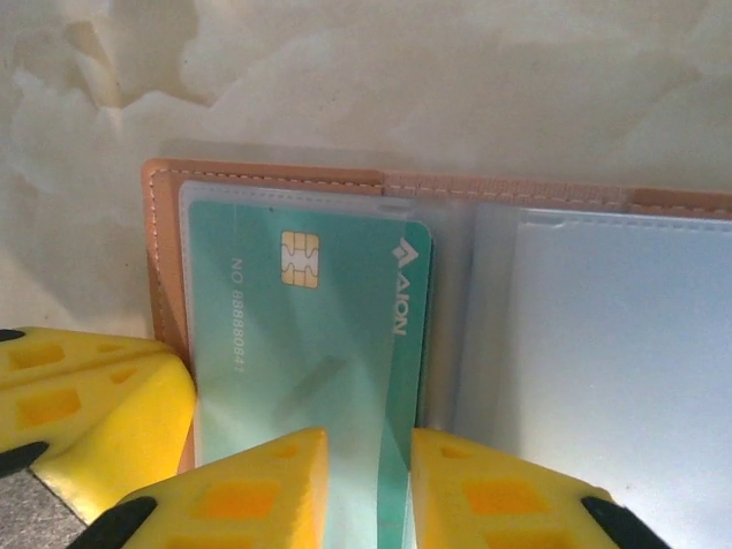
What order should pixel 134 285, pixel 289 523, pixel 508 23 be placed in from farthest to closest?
pixel 134 285 → pixel 508 23 → pixel 289 523

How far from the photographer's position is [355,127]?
0.093 metres

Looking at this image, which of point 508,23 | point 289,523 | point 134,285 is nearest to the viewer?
point 289,523

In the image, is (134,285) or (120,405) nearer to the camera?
(120,405)

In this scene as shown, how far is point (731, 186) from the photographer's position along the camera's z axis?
74 millimetres

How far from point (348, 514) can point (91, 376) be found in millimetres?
64

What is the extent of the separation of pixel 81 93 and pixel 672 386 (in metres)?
0.146

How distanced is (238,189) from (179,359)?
44mm

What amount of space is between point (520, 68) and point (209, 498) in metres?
0.088

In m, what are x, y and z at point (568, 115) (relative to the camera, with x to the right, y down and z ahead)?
(0.036, -0.028, 0.080)

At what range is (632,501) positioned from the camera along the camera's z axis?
8.2 cm

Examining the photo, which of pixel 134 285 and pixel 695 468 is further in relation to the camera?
pixel 134 285

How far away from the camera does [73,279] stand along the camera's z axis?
0.130m

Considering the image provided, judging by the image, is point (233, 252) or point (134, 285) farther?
point (134, 285)

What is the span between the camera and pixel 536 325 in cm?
8.3

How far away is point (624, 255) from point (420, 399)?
47mm

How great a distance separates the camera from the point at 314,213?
0.294 ft

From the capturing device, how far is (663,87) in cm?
7.4

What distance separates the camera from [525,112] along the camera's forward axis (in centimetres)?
8.2

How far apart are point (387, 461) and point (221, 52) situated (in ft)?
0.316

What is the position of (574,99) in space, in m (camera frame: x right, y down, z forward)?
(0.037, -0.031, 0.079)

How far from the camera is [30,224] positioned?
131 millimetres

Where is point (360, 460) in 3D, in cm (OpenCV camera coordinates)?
(-0.1, 4.1, 9.8)
